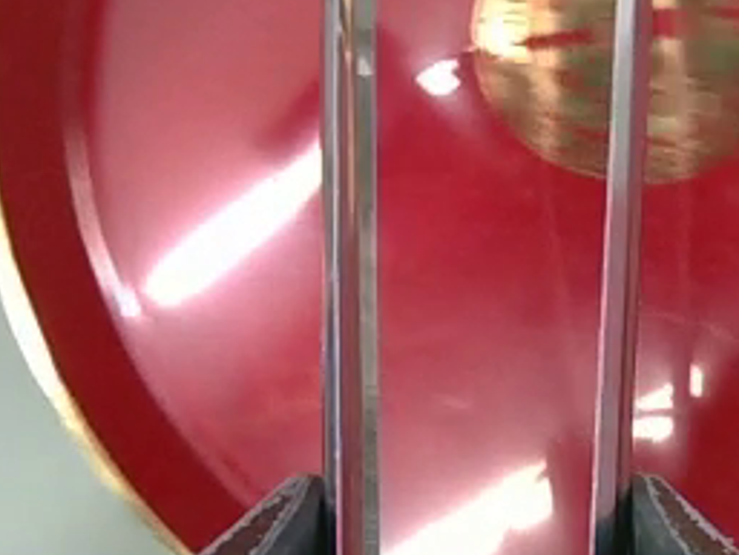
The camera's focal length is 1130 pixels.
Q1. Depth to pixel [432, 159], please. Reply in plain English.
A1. Pixel [432, 159] appears at a camera distance of 10 inches.

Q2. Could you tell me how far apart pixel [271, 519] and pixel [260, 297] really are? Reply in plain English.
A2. Between pixel [271, 519] and pixel [260, 297], the distance is 6 inches.

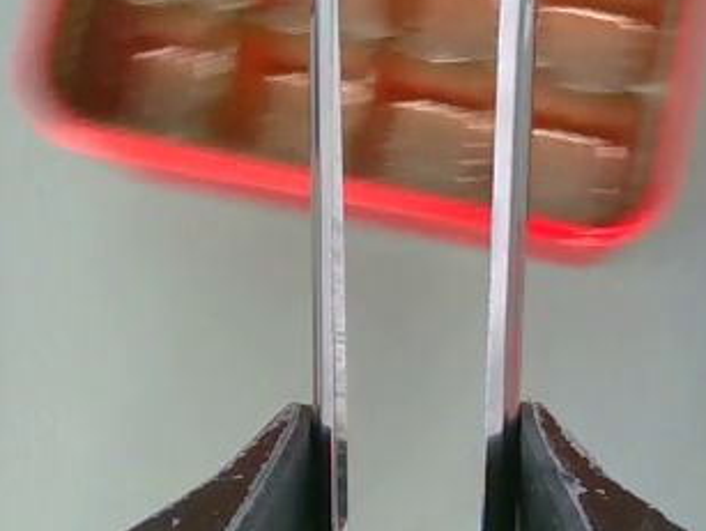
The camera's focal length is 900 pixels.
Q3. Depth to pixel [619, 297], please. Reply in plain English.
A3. Pixel [619, 297] appears at a camera distance of 11 inches.

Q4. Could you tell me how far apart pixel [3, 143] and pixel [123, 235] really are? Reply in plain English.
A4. Between pixel [3, 143] and pixel [123, 235], the distance is 2 inches.

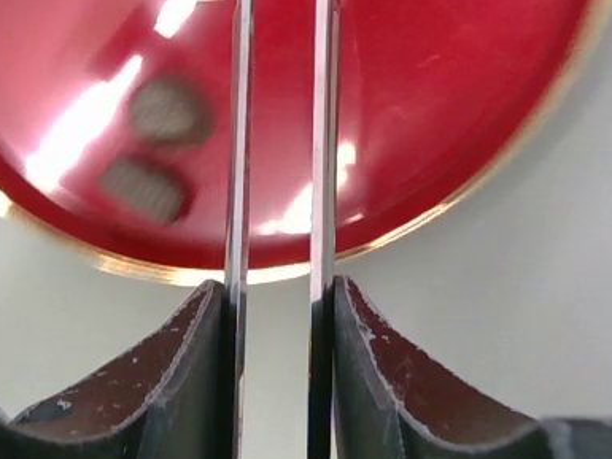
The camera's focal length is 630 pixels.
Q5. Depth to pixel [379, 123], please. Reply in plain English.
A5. Pixel [379, 123] appears at a camera distance of 10 inches.

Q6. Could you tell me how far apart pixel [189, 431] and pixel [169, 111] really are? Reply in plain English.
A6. Between pixel [189, 431] and pixel [169, 111], the distance is 7 inches.

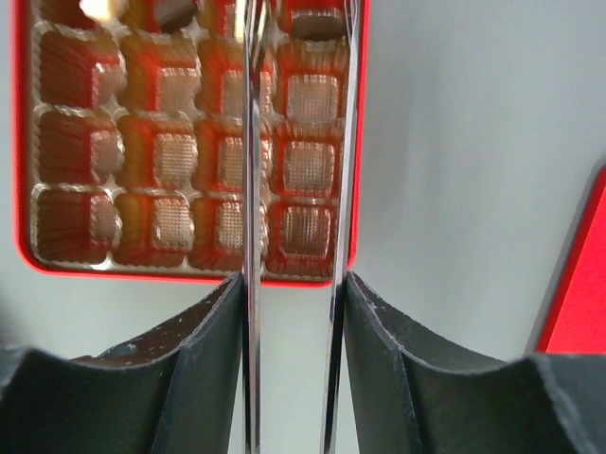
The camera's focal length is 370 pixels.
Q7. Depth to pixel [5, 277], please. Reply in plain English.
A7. Pixel [5, 277] appears at a camera distance of 10 inches.

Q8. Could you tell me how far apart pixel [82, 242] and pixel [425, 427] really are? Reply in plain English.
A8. Between pixel [82, 242] and pixel [425, 427], the distance is 10 inches.

